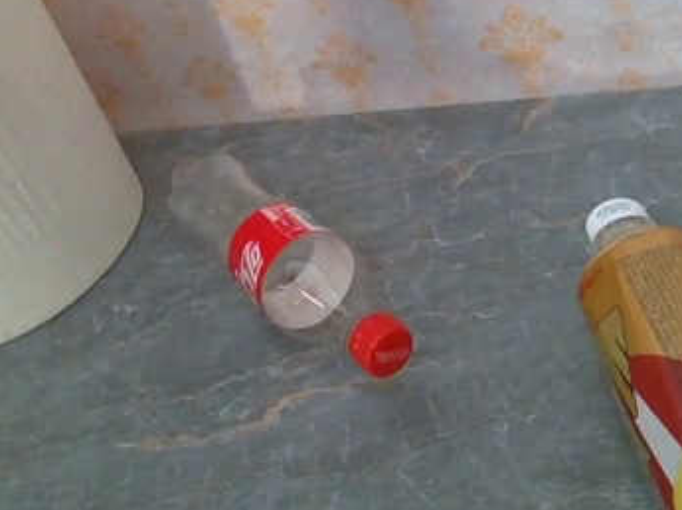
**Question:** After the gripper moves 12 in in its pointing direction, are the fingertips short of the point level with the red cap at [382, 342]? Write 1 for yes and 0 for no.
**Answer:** 0

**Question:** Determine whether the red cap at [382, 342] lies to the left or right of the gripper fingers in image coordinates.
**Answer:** Right.

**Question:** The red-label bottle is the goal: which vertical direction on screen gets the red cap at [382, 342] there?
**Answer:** Up.

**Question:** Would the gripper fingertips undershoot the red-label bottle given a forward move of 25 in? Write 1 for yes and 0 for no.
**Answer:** 0

